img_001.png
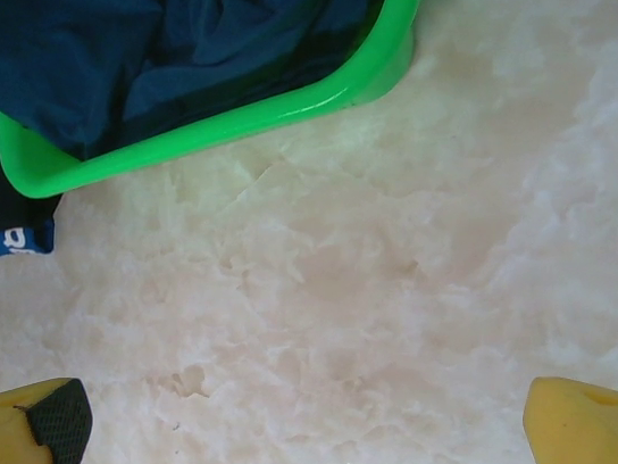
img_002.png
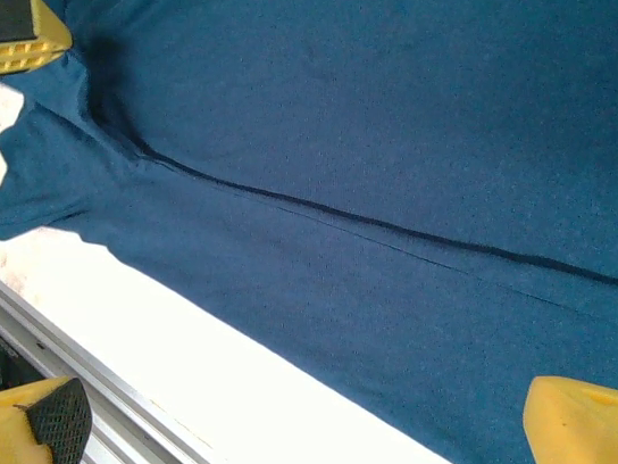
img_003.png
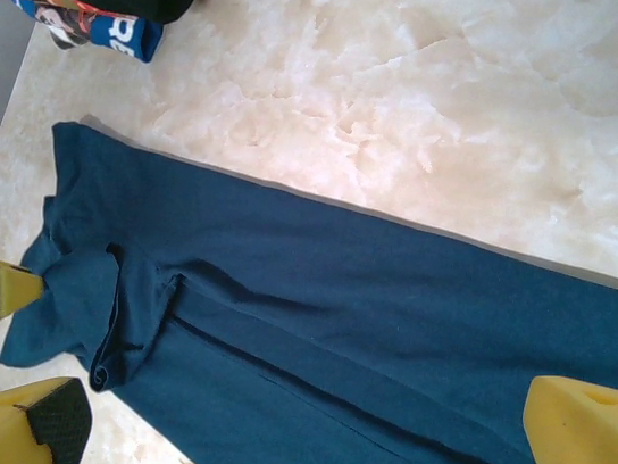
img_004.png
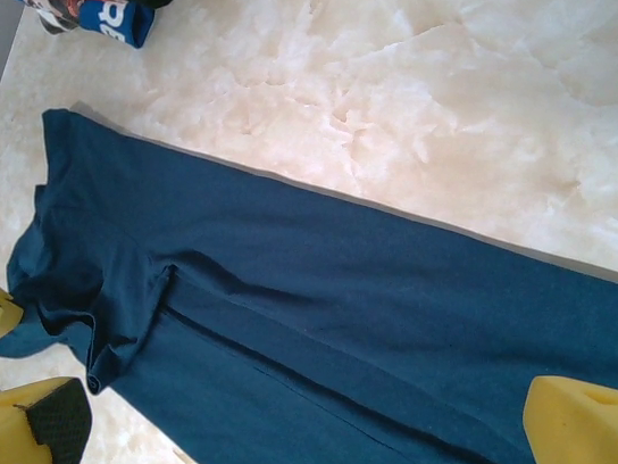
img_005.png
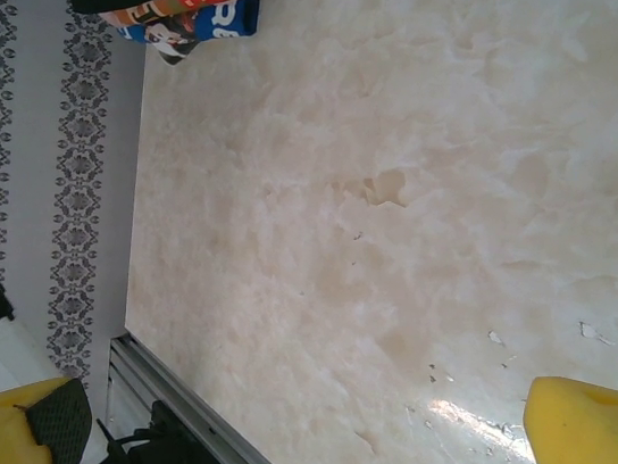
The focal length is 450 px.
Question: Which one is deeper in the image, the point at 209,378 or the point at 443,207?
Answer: The point at 209,378

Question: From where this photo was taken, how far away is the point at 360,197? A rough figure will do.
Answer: 350 mm

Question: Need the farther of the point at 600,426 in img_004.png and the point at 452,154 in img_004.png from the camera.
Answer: The point at 452,154 in img_004.png

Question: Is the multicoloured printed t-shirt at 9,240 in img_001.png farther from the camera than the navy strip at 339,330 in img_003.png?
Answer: Yes

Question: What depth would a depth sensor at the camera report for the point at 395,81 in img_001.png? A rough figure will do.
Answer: 290 mm

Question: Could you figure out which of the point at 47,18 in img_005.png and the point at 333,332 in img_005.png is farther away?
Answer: The point at 47,18 in img_005.png

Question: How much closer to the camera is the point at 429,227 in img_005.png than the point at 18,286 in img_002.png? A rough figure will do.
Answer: 156 mm

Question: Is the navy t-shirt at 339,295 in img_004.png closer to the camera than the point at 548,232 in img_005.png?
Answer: No

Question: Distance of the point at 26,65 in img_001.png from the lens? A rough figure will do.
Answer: 372 mm

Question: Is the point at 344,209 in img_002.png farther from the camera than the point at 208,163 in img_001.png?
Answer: No

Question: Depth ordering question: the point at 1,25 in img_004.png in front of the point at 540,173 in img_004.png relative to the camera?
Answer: No

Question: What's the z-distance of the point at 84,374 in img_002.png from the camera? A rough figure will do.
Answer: 397 mm

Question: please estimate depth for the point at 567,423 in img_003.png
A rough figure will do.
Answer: 81 mm

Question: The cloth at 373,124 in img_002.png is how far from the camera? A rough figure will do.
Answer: 257 mm

